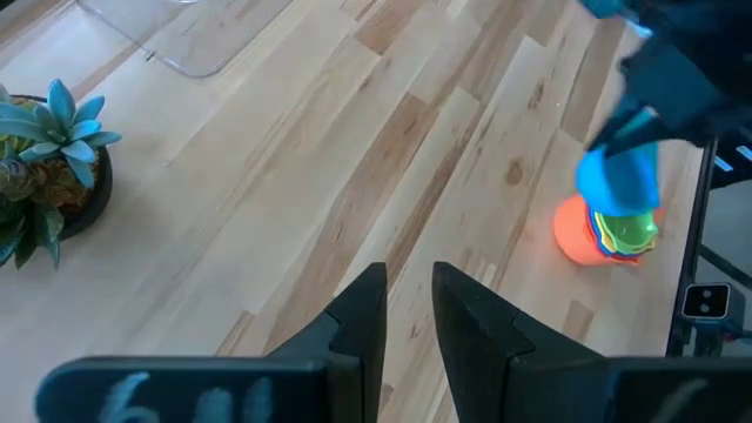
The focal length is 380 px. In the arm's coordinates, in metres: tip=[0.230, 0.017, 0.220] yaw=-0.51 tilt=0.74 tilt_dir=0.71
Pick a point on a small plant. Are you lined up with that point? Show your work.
Small plant: at (53, 136)
Going straight down, the gripper lands at: (309, 325)
Offset right in the picture: about -0.169 m
Offset up in the picture: about 0.100 m
Picture right, in the arm's axes = (cos(yaw), sin(yaw)) = (cos(-0.51), sin(-0.51)) = (0.873, -0.488)
Picture up, in the arm's axes = (-sin(yaw), cos(yaw)) = (0.488, 0.873)
Move = offset right * picture right + offset up * picture up = -0.169 * (0.873, -0.488) + 0.100 * (0.488, 0.873) = (-0.099, 0.170) m
New position = tip + move = (0.230, 0.017) + (-0.099, 0.170) = (0.131, 0.187) m
Distance to move = sqrt((-0.099)^2 + 0.170^2) = 0.197 m
Lined up (within 0.02 m)? 0.197 >= 0.02, so no
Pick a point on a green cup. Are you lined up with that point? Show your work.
Green cup: at (632, 230)
Going straight down, the gripper lands at: (309, 325)
Offset right in the picture: about 0.300 m
Offset up in the picture: about 0.088 m
Picture right, in the arm's axes = (cos(yaw), sin(yaw)) = (cos(-0.51), sin(-0.51)) = (0.873, -0.488)
Picture up, in the arm's axes = (-sin(yaw), cos(yaw)) = (0.488, 0.873)
Move = offset right * picture right + offset up * picture up = 0.300 * (0.873, -0.488) + 0.088 * (0.488, 0.873) = (0.305, -0.070) m
New position = tip + move = (0.230, 0.017) + (0.305, -0.070) = (0.535, -0.053) m
Distance to move = sqrt(0.305^2 + (-0.070)^2) = 0.313 m
Lined up (within 0.02 m)? 0.313 >= 0.02, so no
